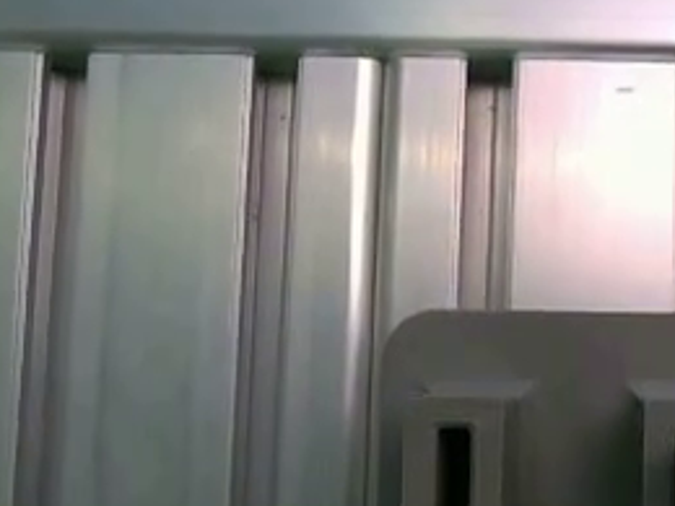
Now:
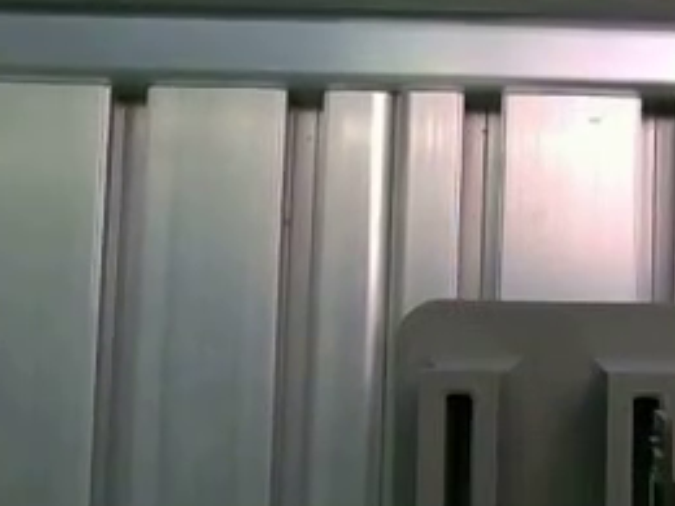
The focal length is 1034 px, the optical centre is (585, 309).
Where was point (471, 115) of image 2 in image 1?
[476, 88]
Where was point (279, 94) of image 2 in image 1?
[244, 62]
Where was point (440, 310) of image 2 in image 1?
[435, 322]
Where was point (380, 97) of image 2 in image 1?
[366, 65]
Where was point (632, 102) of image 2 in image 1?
[671, 69]
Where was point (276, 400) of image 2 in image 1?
[236, 434]
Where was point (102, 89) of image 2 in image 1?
[34, 57]
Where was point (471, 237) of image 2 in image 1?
[475, 235]
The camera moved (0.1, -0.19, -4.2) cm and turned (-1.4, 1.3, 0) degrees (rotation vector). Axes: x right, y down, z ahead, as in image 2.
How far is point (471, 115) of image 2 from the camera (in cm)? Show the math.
In image 1: (476, 88)
Lens distortion: small
With the camera's turn undone = (476, 88) rotated by (1.4, -1.3, 0) degrees = (452, 61)
Disparity in y = 61 - 115 = -54 px
Pixels from centre = 61 - 309 = -248 px
Depth = (focal length * move down - pixels from centre * move ahead) / disparity = (1034 * (-0.19) - (-248) * (-4.2)) / (-54) = (-196.46 - 1041.6) / (-54) = -1238.06 / (-54) = 22.9 cm
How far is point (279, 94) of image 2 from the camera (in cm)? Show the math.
In image 1: (244, 62)
Lens distortion: small
With the camera's turn undone = (244, 62) rotated by (1.4, -1.3, 0) degrees = (216, 33)
Disparity in x = 216 - 279 = -63 px
Pixels from centre = 216 - 585 = -369 px
Depth = (focal length * move right - pixels from centre * move ahead) / disparity = (1034 * 0.1 - (-369) * (-4.2)) / (-63) = (103.4 - 1549.8) / (-63) = -1446.4 / (-63) = 23.0 cm
